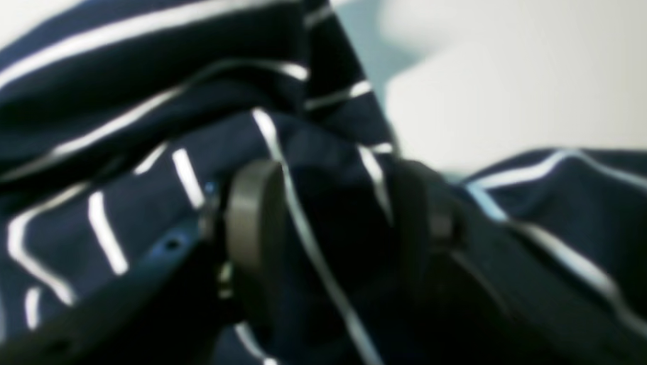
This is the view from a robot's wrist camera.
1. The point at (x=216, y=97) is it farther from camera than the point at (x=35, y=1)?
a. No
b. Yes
a. No
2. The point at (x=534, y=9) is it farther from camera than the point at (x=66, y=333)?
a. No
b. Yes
b. Yes
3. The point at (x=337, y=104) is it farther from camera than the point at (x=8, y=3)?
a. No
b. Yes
a. No
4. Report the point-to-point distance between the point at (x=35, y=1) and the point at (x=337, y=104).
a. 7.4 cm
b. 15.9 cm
b. 15.9 cm
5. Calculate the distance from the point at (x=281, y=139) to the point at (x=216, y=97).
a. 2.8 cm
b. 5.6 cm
a. 2.8 cm
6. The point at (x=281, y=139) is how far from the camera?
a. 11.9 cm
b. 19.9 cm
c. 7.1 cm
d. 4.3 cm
a. 11.9 cm
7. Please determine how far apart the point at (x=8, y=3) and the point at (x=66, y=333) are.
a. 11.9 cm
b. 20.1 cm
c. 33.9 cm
b. 20.1 cm
